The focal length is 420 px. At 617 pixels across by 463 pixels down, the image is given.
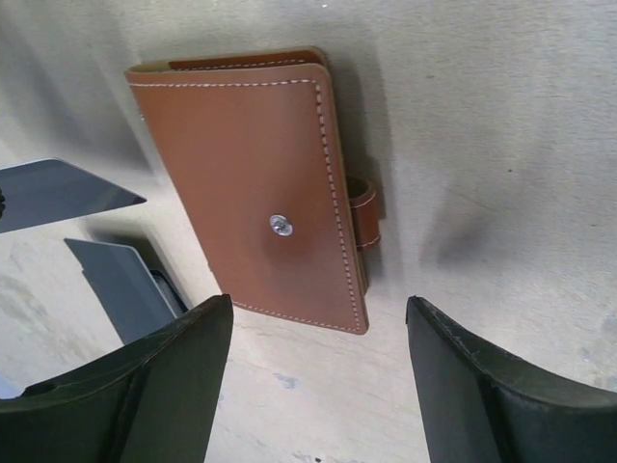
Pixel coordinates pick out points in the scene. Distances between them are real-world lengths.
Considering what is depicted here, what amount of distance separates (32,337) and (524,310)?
455mm

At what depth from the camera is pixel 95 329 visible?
0.344 meters

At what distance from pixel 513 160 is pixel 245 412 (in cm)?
29.0

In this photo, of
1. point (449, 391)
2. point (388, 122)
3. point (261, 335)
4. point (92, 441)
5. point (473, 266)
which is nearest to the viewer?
point (92, 441)

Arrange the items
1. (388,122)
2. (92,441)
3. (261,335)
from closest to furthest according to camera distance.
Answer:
(92,441) < (388,122) < (261,335)

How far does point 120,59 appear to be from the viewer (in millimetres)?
156

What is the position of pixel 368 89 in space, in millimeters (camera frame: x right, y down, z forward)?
(18, -43, 123)

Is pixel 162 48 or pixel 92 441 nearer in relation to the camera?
pixel 92 441

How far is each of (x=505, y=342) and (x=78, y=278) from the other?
27.2cm

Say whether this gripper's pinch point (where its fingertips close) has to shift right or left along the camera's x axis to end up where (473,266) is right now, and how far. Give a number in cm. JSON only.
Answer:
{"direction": "right", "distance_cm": 5.8}

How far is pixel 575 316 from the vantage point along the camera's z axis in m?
0.143

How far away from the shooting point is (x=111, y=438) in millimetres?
71

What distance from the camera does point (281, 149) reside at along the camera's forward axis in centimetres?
12.5

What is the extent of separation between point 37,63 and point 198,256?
0.105 m

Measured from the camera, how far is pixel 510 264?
141 mm

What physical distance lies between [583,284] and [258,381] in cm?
21.4

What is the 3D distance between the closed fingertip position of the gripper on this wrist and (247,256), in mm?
35

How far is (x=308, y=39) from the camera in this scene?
122mm

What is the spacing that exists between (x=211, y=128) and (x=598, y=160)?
0.373 feet

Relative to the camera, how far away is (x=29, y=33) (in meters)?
0.167

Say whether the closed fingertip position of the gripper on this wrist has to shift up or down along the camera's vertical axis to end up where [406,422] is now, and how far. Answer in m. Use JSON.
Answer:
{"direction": "down", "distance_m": 0.088}

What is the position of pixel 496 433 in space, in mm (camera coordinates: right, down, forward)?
(30, 33, 64)

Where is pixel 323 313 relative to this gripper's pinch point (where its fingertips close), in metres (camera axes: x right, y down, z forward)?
(0.003, 0.007, 0.017)

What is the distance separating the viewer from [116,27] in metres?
0.148

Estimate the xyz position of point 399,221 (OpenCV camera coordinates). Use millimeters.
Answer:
(33, -4, 150)

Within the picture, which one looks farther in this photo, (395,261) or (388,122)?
(395,261)

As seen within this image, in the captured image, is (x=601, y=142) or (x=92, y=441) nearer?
(x=92, y=441)
